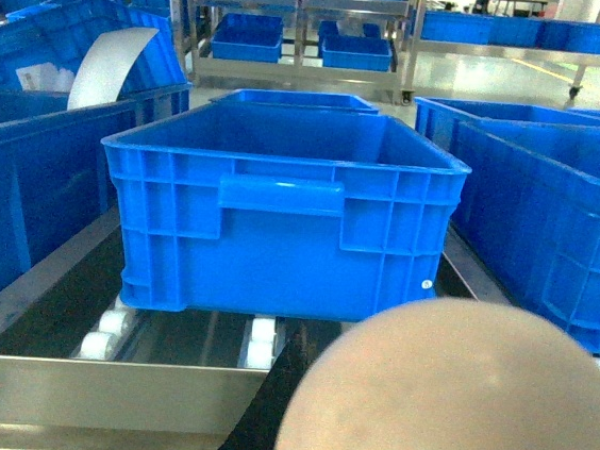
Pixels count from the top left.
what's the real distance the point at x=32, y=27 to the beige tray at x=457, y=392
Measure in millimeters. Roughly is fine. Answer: roughly 889 mm
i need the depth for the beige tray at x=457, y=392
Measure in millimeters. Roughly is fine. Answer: The depth is 70 mm.
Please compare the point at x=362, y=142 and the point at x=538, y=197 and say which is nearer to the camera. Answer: The point at x=538, y=197 is the nearer one.
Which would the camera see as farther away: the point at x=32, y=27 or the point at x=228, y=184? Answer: That's the point at x=32, y=27.
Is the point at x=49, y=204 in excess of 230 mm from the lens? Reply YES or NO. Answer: YES
